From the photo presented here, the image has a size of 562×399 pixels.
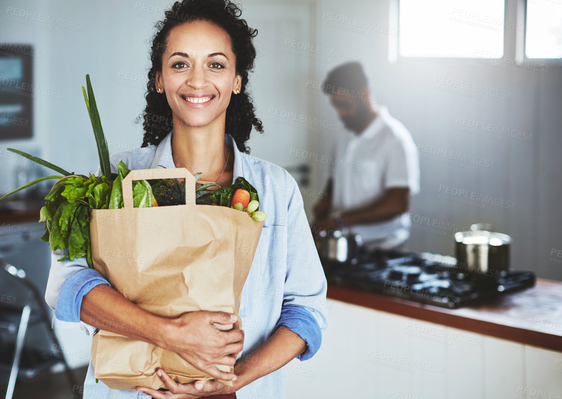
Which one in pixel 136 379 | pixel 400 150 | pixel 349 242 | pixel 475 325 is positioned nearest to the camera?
pixel 136 379

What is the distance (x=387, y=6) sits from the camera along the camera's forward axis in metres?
3.92

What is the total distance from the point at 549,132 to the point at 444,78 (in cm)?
80

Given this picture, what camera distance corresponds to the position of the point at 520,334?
5.54 feet

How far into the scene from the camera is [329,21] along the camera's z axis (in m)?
4.16

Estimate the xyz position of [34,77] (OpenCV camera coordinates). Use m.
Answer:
(-2.00, -0.99, 4.15)

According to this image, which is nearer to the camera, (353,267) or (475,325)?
(475,325)

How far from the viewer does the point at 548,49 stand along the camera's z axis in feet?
11.0

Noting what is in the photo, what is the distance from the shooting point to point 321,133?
4.29 metres

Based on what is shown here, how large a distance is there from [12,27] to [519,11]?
3.78 meters

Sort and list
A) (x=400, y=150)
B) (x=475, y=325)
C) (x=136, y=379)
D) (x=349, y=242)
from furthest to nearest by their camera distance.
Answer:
(x=400, y=150) → (x=349, y=242) → (x=475, y=325) → (x=136, y=379)

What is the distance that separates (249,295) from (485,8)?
10.4 feet

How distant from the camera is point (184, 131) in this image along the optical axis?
1.21 meters

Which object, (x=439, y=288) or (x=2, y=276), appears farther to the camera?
(x=2, y=276)

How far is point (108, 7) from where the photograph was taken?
4.23m

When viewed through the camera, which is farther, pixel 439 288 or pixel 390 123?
pixel 390 123

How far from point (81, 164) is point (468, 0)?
3277 mm

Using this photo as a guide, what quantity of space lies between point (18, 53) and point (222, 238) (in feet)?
12.9

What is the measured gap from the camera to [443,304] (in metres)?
1.90

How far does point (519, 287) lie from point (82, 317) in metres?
1.78

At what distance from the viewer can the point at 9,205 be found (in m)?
3.50

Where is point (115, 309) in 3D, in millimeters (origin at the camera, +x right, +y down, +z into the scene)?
(-290, 193, 898)

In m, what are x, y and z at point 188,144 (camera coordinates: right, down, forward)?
(-0.22, -0.13, 1.22)
